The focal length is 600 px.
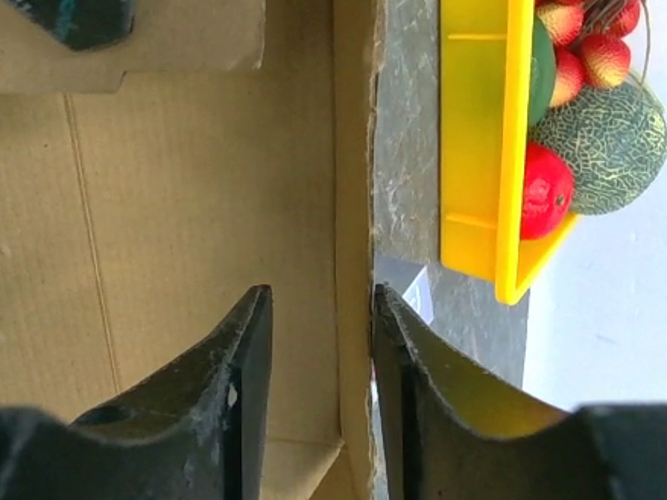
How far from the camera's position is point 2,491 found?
35 mm

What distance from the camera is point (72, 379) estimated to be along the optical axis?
0.687 feet

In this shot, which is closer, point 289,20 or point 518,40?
point 289,20

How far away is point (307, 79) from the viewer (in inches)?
5.98

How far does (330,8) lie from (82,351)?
14.7 cm

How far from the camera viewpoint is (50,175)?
18.6 cm

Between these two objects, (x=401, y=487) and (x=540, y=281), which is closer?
(x=401, y=487)

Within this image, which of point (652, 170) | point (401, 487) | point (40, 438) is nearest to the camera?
point (40, 438)

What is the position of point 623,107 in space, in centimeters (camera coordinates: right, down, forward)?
(22.2, -10.9, 44.8)

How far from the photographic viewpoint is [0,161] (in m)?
0.173

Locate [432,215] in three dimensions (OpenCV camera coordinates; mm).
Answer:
(71, -25, 429)

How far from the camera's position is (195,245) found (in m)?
0.195

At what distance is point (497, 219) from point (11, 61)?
1.089 feet

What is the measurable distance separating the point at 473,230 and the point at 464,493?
36.6cm

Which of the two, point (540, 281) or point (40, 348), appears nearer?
point (40, 348)

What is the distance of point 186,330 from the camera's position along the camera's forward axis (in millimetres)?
208

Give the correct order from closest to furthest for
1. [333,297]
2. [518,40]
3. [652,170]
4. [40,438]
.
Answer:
[40,438]
[333,297]
[518,40]
[652,170]

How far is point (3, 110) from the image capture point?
6.72 inches

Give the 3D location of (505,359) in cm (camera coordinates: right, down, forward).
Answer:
(19.1, 12.1, 66.6)

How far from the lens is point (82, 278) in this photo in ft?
0.671

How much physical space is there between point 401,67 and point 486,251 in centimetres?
14.3

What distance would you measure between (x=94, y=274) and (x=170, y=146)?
59mm

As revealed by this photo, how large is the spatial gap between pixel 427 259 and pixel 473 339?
0.156 m
